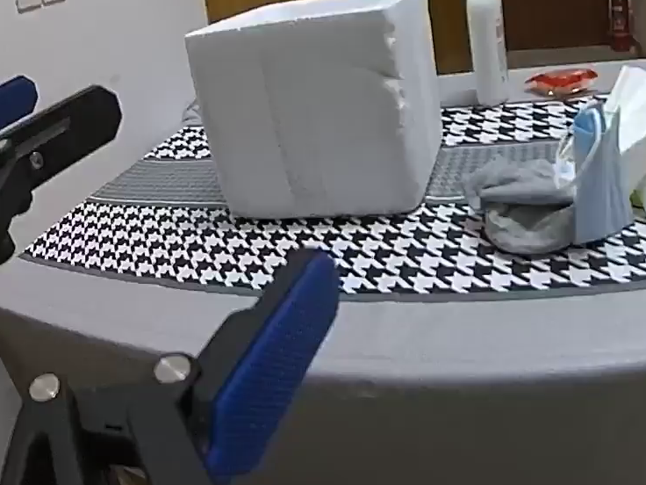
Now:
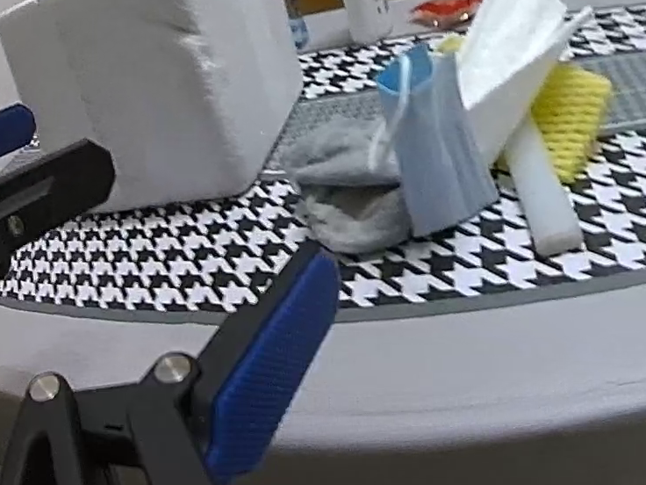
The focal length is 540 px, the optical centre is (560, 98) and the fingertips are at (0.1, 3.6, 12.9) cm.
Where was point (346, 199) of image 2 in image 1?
[523, 215]
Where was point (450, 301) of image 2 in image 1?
[608, 286]
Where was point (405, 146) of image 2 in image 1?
[587, 174]
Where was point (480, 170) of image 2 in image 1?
[624, 200]
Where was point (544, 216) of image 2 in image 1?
out of view
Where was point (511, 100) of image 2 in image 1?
[645, 152]
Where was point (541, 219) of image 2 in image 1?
out of view
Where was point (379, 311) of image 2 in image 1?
[553, 292]
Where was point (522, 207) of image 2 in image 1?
out of view
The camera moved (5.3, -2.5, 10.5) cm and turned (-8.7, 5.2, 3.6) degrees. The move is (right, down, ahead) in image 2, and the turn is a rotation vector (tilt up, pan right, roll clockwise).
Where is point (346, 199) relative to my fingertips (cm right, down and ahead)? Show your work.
In image 1: (523, 215)
Lens distortion: too large to triangulate
Estimated depth: about 25.3 cm
Right of the camera: about -10.8 cm
Down from the camera: about 5.1 cm
From the fingertips = (right, down, depth) - fingertips = (-10.8, 5.1, 25.3) - (0.1, 3.6, 12.9) = (-10.9, 1.5, 12.4) cm
Between the fingers? no
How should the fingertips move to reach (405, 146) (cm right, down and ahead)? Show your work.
In image 1: (587, 174)
Lens distortion: small
Corrected for the turn = (587, 174) rotated by (8.7, -5.2, -3.6) degrees = (540, 91)
Disparity in x = 540 - 405 = 135 px
Pixels from centre = 540 - 560 = -20 px
Depth = (focal length * move right - pixels from centre * move ahead) / disparity = (540 * 5.3 - (-20) * 10.5) / 135 = (2862 - (-210)) / 135 = 3072 / 135 = 22.8 cm
Right of the camera: about -6.7 cm
Down from the camera: about 2.1 cm
From the fingertips = (right, down, depth) - fingertips = (-6.7, 2.1, 22.8) - (0.1, 3.6, 12.9) = (-6.8, -1.5, 9.9) cm
Between the fingers? no
